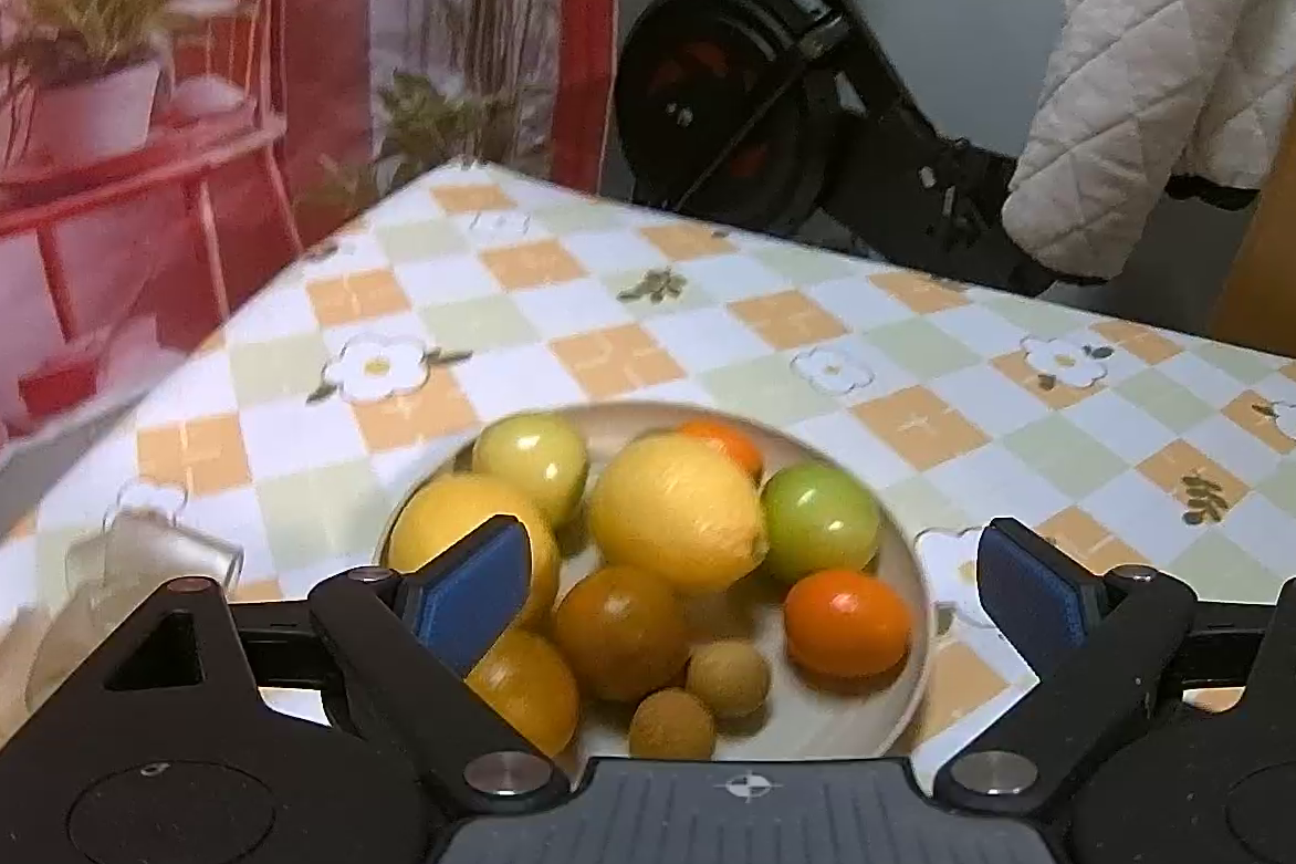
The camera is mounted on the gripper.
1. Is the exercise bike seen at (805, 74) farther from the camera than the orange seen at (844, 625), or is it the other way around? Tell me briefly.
The exercise bike is further away.
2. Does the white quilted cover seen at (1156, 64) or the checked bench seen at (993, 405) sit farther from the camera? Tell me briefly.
The white quilted cover lies farther out.
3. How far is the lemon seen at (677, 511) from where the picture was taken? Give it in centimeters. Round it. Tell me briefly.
Close to 26 cm.
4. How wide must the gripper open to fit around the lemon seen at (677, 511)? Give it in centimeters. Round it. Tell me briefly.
Something like 6 cm.
